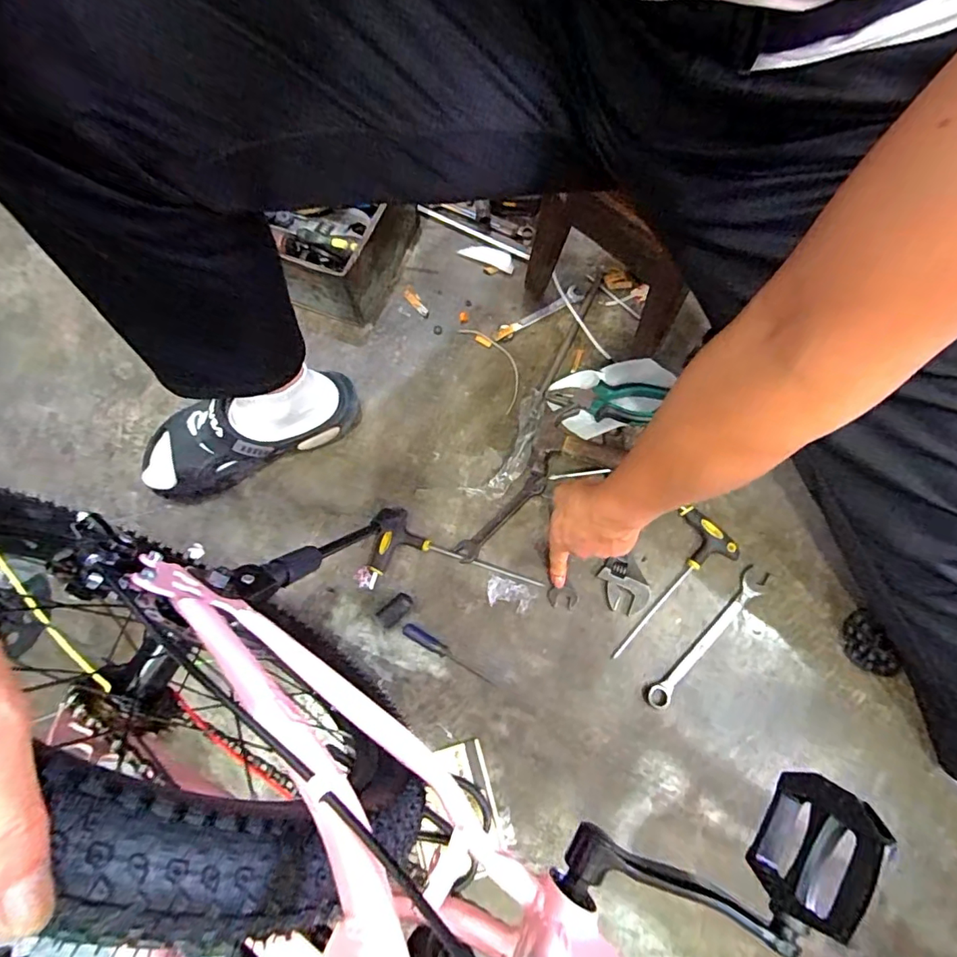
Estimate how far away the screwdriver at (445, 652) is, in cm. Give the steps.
Edge pixels: (403, 626), (492, 683)
True size across the line of sight ≈ 12.4 cm
Apparent size = √((492 - 403)² + (683 - 626)²) = 106 px
Focal length ≈ 500 px
Depth = focal length · true size / apparent size = 500 · 12.4 / 106 = 58.5 cm
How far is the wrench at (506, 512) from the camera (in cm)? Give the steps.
Edge pixels: (461, 562), (546, 477)
True size across the line of sight ≈ 15.0 cm
Apparent size = √((546 - 461)² + (562 - 477)²) = 120 px
Depth = focal length · true size / apparent size = 500 · 15.0 / 120 = 62.5 cm
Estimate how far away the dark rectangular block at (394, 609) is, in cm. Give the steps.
Edge pixels: (380, 624), (411, 597)
True size across the line of sight ≈ 4.9 cm
Apparent size = √((411 - 380)² + (624 - 597)²) = 41 px
Depth = focal length · true size / apparent size = 500 · 4.9 / 41 = 59.8 cm
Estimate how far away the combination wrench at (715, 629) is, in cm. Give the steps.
Edge pixels: (763, 571), (650, 707)
True size across the line of sight ≈ 21.0 cm
Apparent size = √((763 - 650)² + (707 - 571)²) = 177 px
Depth = focal length · true size / apparent size = 500 · 21.0 / 177 = 59.3 cm
